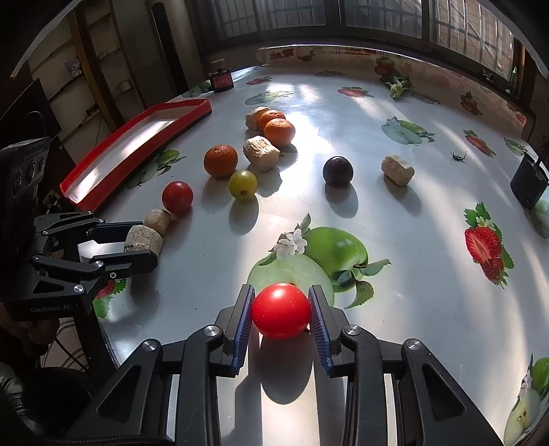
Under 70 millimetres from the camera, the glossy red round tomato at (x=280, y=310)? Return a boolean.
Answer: False
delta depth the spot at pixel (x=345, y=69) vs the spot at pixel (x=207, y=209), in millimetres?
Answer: 269 millimetres.
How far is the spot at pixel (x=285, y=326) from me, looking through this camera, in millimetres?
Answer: 99 millimetres.
